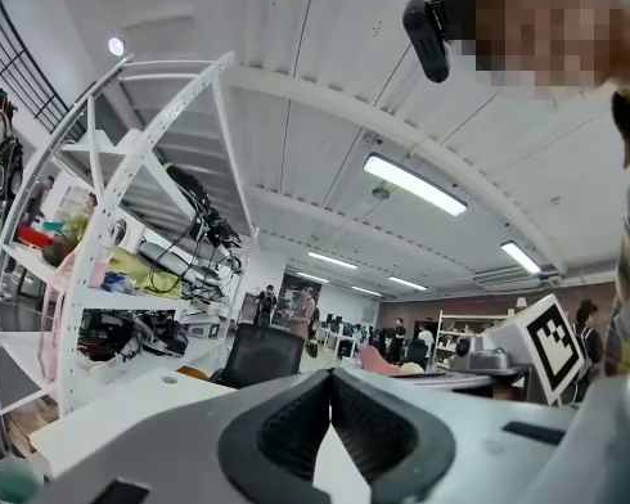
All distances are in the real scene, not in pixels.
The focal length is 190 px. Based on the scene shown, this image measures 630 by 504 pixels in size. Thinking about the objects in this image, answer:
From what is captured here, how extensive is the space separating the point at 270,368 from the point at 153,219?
1.25 metres

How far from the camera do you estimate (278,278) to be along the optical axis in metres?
4.67

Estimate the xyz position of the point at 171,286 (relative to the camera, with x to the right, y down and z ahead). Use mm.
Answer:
(-680, 147, 796)

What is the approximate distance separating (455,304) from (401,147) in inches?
180.93

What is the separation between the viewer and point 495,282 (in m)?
3.19

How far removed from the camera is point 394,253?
4.04 meters

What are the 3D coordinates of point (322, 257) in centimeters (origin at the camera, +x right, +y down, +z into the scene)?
(15.9, 12.8, 438.7)

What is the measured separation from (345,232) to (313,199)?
38.03 inches

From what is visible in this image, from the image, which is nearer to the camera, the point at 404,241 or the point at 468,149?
the point at 468,149

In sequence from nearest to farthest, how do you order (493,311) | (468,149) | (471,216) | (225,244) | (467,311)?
1. (225,244)
2. (468,149)
3. (471,216)
4. (493,311)
5. (467,311)

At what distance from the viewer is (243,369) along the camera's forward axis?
107.7cm

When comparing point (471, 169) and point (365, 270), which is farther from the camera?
point (365, 270)

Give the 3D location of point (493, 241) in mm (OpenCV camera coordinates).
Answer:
(2908, -254, 2497)

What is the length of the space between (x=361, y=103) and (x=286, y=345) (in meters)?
2.03

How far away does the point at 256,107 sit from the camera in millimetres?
1738

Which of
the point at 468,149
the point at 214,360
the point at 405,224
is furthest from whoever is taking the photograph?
the point at 405,224

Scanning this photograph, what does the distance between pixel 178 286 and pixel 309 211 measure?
2597 millimetres

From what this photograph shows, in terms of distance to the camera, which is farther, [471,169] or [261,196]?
[261,196]

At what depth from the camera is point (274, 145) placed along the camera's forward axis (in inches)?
87.97

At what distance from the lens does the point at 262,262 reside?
4686 millimetres

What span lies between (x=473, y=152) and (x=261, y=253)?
174.65 inches

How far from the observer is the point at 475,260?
326.7 centimetres

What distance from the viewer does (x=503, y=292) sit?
11.152 ft
